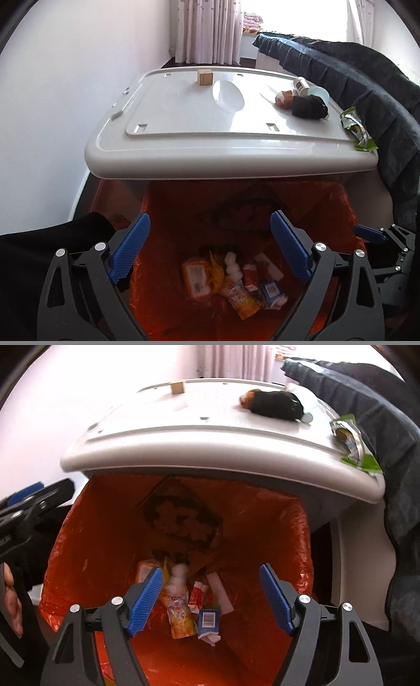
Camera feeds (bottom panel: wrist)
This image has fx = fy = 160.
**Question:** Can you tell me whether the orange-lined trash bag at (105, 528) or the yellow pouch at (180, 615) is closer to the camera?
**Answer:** The orange-lined trash bag

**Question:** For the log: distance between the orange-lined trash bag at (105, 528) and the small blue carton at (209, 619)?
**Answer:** About 30.6 centimeters

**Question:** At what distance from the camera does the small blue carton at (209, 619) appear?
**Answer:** About 33.2 centimeters

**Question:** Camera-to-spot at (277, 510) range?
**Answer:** About 20.0 centimeters

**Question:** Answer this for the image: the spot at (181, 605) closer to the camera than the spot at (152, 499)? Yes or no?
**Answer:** No

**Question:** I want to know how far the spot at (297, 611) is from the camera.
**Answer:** About 6.5 centimeters

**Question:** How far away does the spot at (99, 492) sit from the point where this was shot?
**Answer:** About 25.3 centimeters

